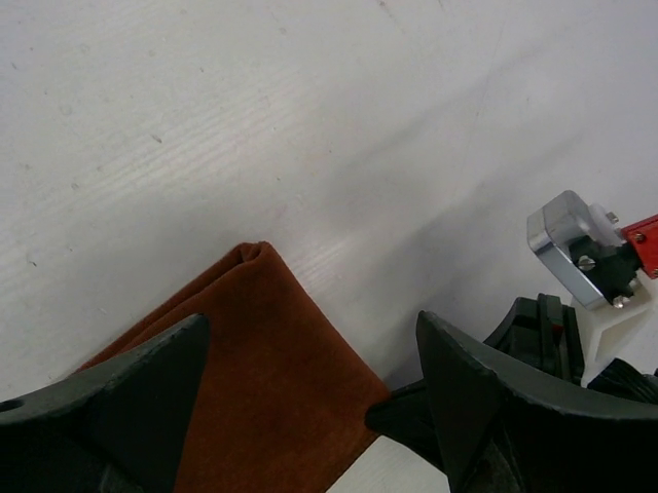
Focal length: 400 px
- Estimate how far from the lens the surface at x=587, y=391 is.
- 3.0 inches
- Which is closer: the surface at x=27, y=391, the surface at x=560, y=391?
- the surface at x=560, y=391
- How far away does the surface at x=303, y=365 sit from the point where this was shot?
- 8.9 inches
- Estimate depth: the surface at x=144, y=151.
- 7.8 inches
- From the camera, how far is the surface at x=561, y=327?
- 7.5 inches
